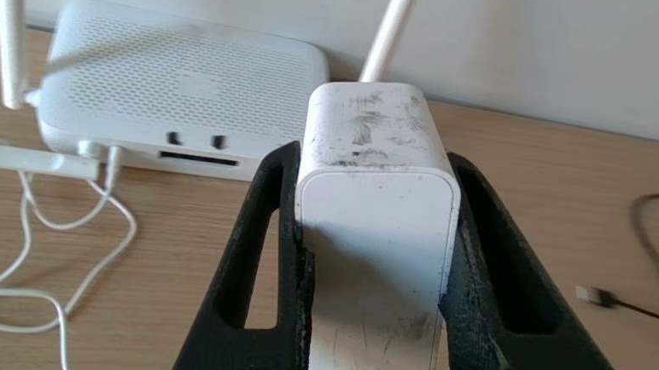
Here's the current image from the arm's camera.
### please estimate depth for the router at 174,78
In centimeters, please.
approximately 39.3 centimeters

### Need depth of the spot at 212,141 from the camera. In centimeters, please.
approximately 37.8 centimeters

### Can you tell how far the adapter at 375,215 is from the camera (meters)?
approximately 0.100 meters

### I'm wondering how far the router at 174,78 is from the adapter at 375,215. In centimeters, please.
approximately 32.7 centimeters

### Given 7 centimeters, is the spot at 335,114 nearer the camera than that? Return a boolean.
false

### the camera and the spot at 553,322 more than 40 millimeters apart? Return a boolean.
true

